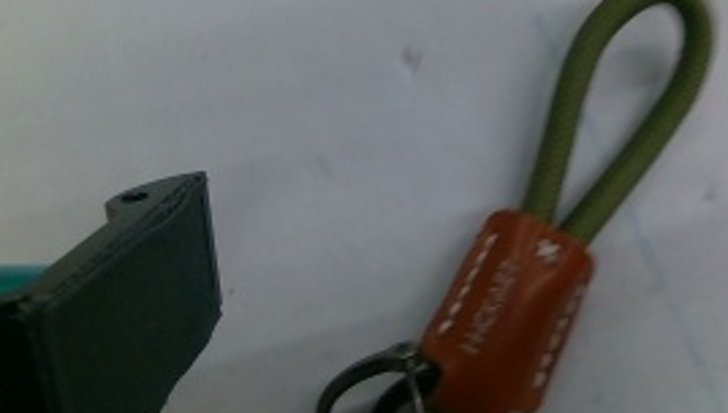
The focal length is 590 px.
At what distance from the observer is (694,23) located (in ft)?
0.43

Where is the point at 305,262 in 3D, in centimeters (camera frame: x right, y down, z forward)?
(-1.1, 1.1, 12.4)

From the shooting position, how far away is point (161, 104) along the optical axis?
132 millimetres

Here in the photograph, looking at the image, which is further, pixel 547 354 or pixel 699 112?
pixel 699 112

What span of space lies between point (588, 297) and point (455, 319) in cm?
3.3

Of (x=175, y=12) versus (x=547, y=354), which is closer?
(x=547, y=354)

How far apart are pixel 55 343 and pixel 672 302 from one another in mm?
113

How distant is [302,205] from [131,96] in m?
0.04

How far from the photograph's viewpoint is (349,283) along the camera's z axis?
0.12 meters

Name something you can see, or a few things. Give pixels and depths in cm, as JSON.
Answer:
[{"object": "key strap", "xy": [509, 308], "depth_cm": 10.7}]

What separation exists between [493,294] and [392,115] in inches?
1.83

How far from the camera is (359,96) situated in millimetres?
132

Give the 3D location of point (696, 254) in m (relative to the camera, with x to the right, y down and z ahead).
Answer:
(0.073, 0.011, 0.123)

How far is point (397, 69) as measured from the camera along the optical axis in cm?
13.3

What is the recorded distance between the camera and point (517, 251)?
0.362 feet

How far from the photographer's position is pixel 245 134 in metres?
0.13

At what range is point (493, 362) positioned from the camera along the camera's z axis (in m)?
0.10
